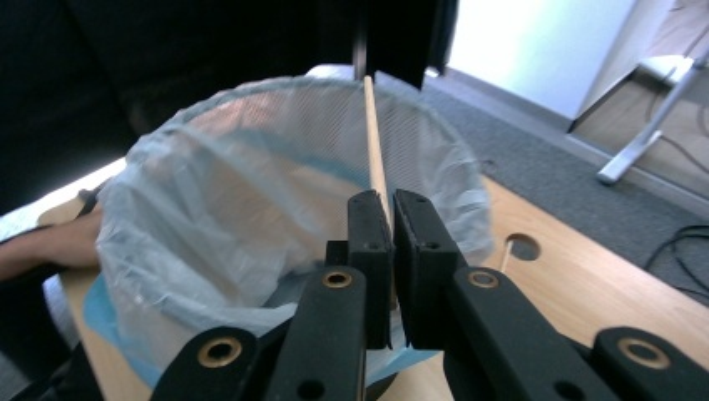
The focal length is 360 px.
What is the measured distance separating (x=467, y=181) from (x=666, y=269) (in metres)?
1.47

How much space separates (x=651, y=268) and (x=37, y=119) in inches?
82.54

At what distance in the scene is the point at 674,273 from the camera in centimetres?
125.1

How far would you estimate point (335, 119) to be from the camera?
0.34 metres

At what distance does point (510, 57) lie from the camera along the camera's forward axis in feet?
5.94

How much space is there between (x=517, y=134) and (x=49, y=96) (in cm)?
188.1

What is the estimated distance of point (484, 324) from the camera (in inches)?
2.30

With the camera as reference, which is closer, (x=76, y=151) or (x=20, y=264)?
(x=20, y=264)

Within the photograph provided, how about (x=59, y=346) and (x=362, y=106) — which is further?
(x=59, y=346)

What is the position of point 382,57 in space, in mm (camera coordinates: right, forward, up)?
(134, 1727, 678)

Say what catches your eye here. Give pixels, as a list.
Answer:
- rod [373,151]

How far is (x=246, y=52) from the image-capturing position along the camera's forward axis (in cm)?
153.2

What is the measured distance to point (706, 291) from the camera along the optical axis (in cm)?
120.6

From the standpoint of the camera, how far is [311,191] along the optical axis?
39.4cm

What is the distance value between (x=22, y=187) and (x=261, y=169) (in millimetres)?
1317

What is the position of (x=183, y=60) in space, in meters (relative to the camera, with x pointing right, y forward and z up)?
(-0.643, 1.361, 0.524)

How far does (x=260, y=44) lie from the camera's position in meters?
1.55

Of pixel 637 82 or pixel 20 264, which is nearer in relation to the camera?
pixel 20 264
